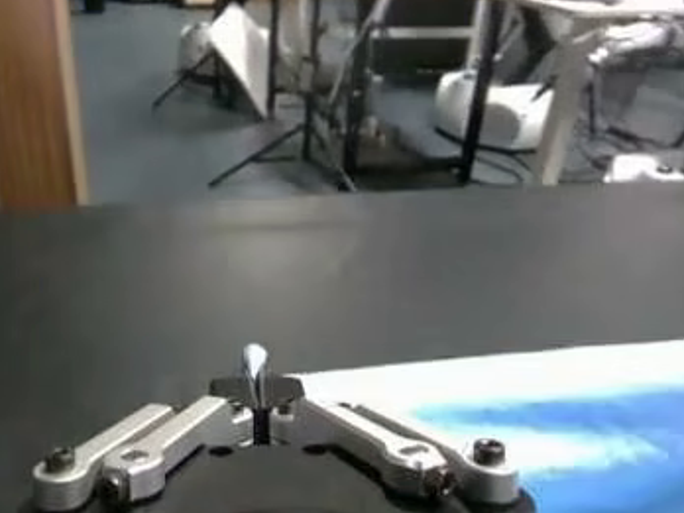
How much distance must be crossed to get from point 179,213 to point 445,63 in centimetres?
377.0

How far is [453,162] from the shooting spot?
2.714m

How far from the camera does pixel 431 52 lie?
156.42 inches

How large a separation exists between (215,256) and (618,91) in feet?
11.557

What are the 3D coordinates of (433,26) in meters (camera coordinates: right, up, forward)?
(0.530, 1.374, 3.954)

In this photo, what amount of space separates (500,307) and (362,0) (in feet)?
6.113

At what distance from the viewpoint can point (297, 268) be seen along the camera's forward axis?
1.485 ft

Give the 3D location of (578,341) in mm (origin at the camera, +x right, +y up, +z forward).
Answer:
(140, -51, 421)

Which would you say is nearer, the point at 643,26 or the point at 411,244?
the point at 411,244

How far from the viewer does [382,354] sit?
384 mm

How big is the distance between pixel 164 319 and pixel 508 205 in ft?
1.049

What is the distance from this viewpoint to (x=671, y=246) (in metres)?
0.540

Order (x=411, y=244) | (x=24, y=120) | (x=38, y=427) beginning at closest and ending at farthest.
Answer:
(x=38, y=427), (x=411, y=244), (x=24, y=120)

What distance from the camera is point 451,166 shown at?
105.97 inches

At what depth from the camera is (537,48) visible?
2.899 m

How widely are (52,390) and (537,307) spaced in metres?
0.304

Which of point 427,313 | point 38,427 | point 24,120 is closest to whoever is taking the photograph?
point 38,427

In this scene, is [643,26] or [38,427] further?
[643,26]

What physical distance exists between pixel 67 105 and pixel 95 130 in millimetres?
2175

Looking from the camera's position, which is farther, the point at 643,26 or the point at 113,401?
the point at 643,26

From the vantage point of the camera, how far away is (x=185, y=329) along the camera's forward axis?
0.379m

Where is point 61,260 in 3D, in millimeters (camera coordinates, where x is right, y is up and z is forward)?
(-195, -3, 425)

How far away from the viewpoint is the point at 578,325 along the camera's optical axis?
0.433m
